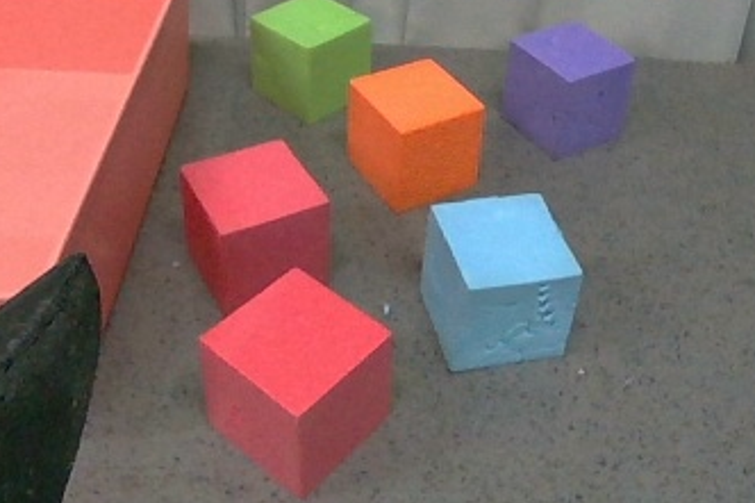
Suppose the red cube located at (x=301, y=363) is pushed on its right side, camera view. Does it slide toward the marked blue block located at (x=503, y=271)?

No

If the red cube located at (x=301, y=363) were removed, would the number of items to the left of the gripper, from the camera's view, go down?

Yes

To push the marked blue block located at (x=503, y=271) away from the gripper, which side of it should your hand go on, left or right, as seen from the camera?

Left

